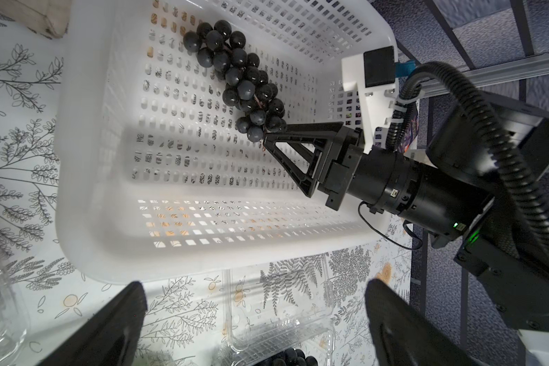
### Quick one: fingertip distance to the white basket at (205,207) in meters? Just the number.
0.16

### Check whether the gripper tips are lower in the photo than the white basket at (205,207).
yes

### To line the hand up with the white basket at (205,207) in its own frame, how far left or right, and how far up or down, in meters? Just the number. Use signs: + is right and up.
-0.05, -0.07

